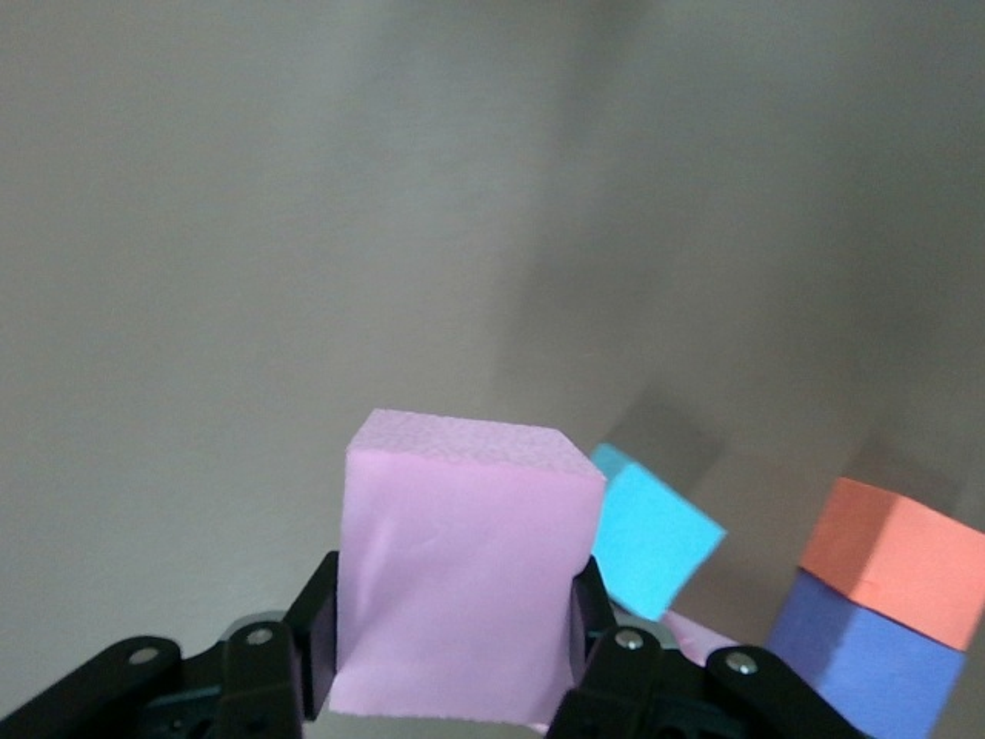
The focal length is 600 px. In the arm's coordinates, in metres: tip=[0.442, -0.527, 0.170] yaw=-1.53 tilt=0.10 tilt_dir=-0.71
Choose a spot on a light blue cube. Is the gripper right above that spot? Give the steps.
Light blue cube: pixel (654, 531)
Where the gripper would land: (459, 601)
Error right in the image ~ 0.094 m
Error up in the image ~ -0.017 m (measured parallel to the ground, though from here the point appears above the landing spot)
Image right, in the arm's axes = (cos(yaw), sin(yaw)) = (cos(-1.53), sin(-1.53)) = (0.041, -0.999)
Image up, in the arm's axes = (-sin(yaw), cos(yaw)) = (0.999, 0.041)
Move = error right * image right + error up * image up = 0.094 * (0.041, -0.999) + (-0.017) * (0.999, 0.041) = (-0.013, -0.095) m
Goal = tip + move = (0.442, -0.527) + (-0.013, -0.095) = (0.429, -0.622) m
Length of the move = sqrt((-0.013)**2 + (-0.095)**2) = 0.096 m
Lined up (within 0.02 m)? 0.096 >= 0.02, so no
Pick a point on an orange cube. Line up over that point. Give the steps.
Orange cube: pixel (893, 558)
Where the gripper would land: (459, 601)
Error right in the image ~ 0.220 m
Error up in the image ~ -0.036 m (measured parallel to the ground, though from here the point appears above the landing spot)
Image right, in the arm's axes = (cos(yaw), sin(yaw)) = (cos(-1.53), sin(-1.53)) = (0.041, -0.999)
Image up, in the arm's axes = (-sin(yaw), cos(yaw)) = (0.999, 0.041)
Move = error right * image right + error up * image up = 0.220 * (0.041, -0.999) + (-0.036) * (0.999, 0.041) = (-0.027, -0.221) m
Goal = tip + move = (0.442, -0.527) + (-0.027, -0.221) = (0.415, -0.748) m
Length of the move = sqrt((-0.027)**2 + (-0.221)**2) = 0.223 m
Lined up to begin with (within 0.02 m)? 0.223 >= 0.02, so no
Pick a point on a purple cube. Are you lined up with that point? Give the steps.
Purple cube: pixel (870, 667)
Where the gripper would land: (459, 601)
Error right in the image ~ 0.207 m
Error up in the image ~ -0.092 m
Image right, in the arm's axes = (cos(yaw), sin(yaw)) = (cos(-1.53), sin(-1.53)) = (0.041, -0.999)
Image up, in the arm's axes = (-sin(yaw), cos(yaw)) = (0.999, 0.041)
Move = error right * image right + error up * image up = 0.207 * (0.041, -0.999) + (-0.092) * (0.999, 0.041) = (-0.083, -0.211) m
Goal = tip + move = (0.442, -0.527) + (-0.083, -0.211) = (0.359, -0.738) m
Length of the move = sqrt((-0.083)**2 + (-0.211)**2) = 0.227 m
Lined up (within 0.02 m)? 0.227 >= 0.02, so no
